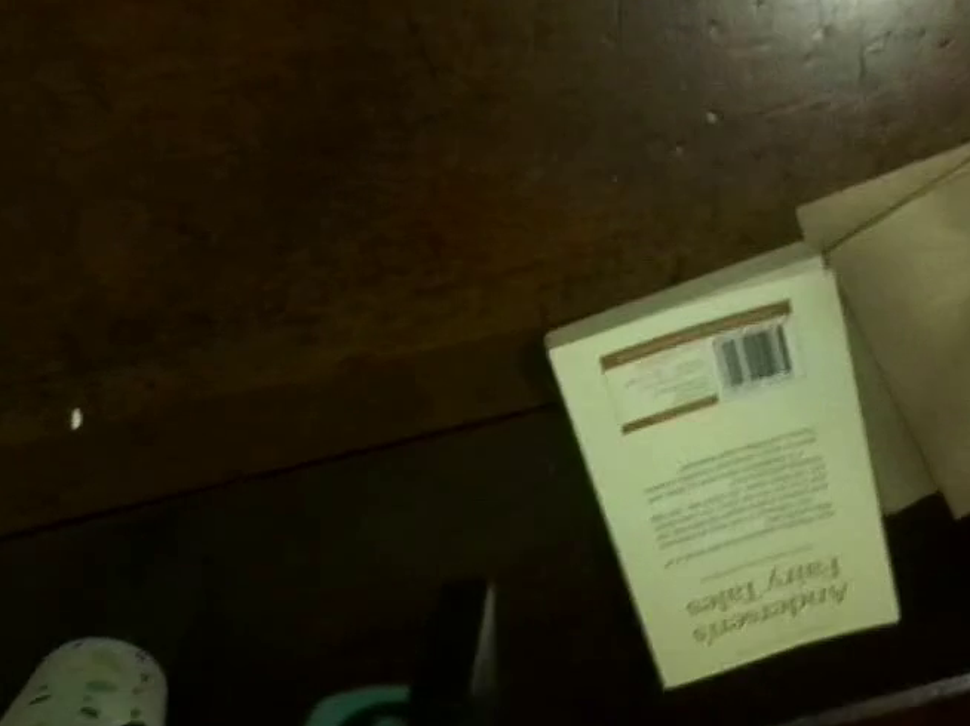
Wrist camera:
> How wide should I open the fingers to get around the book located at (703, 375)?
12.7 cm.
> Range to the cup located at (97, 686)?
47.3 cm.
